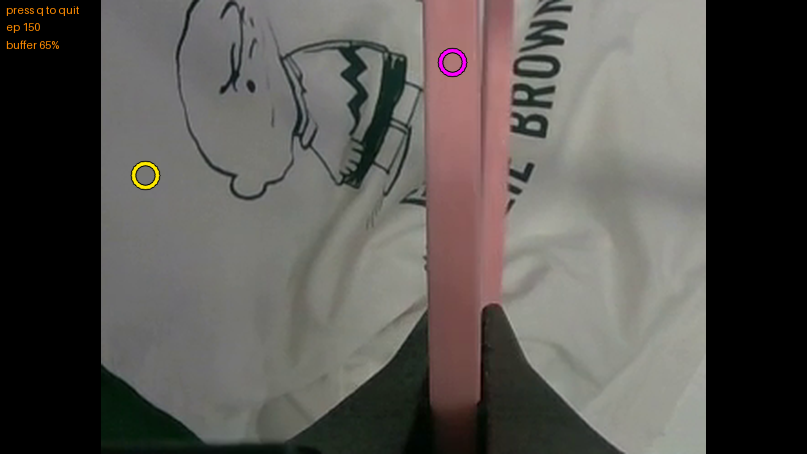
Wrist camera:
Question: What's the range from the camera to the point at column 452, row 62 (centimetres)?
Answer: 9.3 centimetres

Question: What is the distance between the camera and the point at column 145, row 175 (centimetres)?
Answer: 25.6 centimetres

